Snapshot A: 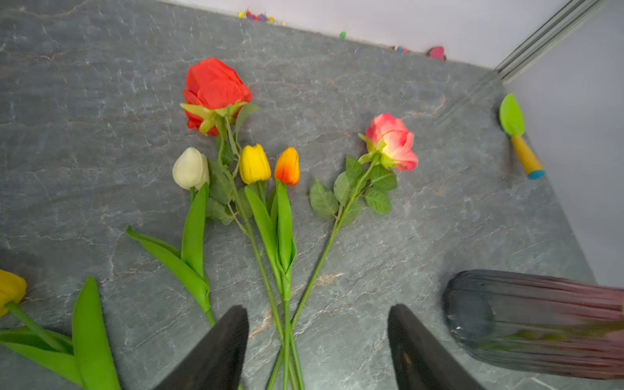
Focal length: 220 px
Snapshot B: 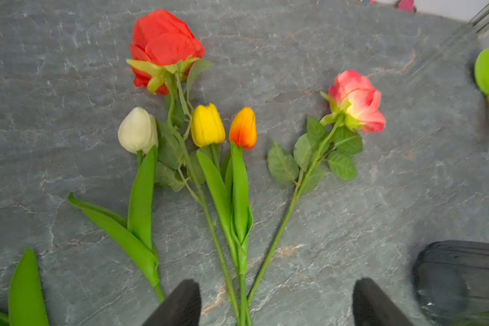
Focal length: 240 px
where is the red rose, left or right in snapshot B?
left
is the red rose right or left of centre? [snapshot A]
left
